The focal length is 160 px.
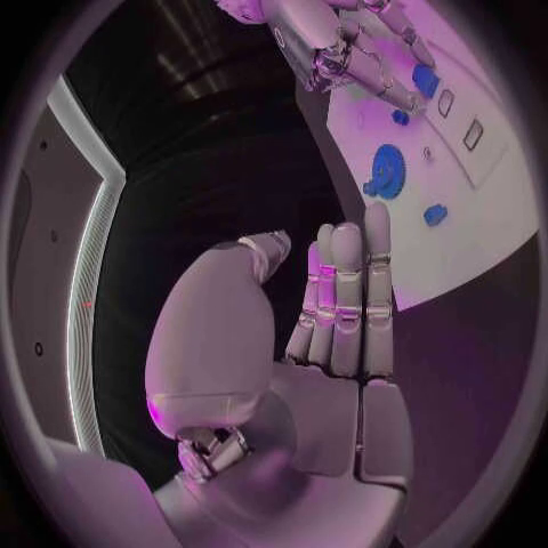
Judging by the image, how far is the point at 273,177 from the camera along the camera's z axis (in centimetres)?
74.4

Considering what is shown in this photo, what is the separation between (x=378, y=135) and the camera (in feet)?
0.53

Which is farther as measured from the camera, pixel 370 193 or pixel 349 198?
pixel 349 198

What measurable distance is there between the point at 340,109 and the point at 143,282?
3.287ft

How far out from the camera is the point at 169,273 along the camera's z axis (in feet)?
2.15

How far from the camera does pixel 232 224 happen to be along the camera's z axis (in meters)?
0.69

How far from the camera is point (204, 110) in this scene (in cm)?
77.7

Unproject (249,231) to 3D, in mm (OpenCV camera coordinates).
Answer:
(-119, -153, 676)

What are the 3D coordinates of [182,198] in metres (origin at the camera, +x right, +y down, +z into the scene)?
(-0.553, -0.357, 0.769)

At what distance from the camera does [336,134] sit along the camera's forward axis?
281 mm

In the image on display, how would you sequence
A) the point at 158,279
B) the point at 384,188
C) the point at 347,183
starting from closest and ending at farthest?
the point at 384,188 < the point at 347,183 < the point at 158,279

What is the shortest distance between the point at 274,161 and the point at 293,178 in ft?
0.51

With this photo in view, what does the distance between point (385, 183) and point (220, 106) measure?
3.798ft

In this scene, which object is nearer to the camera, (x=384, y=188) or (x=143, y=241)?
(x=384, y=188)

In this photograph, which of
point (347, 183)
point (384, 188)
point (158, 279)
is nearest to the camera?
point (384, 188)

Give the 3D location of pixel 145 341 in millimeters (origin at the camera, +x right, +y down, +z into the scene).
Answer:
(-645, 271, 570)

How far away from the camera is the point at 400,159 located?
0.13 meters

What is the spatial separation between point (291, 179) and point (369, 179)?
580mm

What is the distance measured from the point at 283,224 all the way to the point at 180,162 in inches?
33.76

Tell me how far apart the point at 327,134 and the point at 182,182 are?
0.89 meters

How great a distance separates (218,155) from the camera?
0.83m

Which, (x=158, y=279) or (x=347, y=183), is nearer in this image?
(x=347, y=183)

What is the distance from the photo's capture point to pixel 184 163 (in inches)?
33.45
